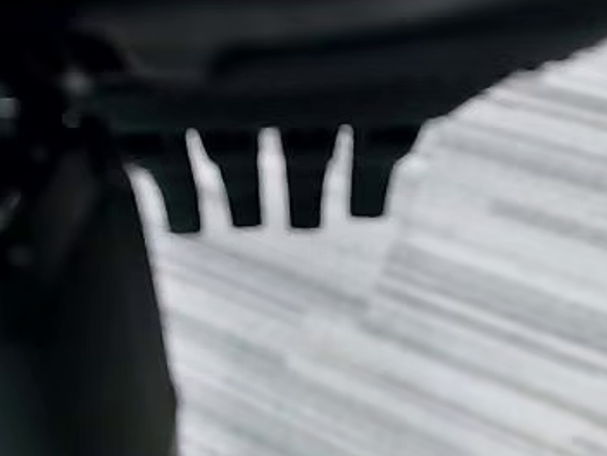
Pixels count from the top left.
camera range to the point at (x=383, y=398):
0.597 meters
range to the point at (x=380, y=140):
0.114 meters
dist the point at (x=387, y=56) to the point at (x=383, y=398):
0.586 meters
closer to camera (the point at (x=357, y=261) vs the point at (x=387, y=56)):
the point at (x=387, y=56)
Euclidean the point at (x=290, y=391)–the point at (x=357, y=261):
0.179 meters
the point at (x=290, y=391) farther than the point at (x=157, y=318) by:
0.530 meters
